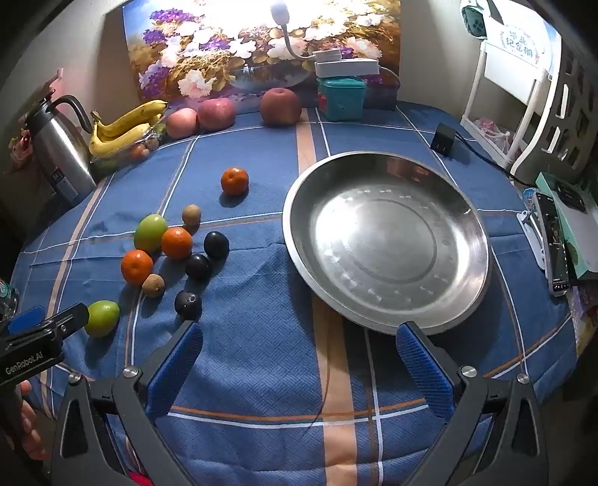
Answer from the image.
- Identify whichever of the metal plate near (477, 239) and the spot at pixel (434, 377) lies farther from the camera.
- the metal plate near (477, 239)
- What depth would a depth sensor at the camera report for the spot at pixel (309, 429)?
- 148 mm
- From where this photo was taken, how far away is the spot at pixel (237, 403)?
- 160 mm
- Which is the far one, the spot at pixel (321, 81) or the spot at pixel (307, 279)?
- the spot at pixel (321, 81)
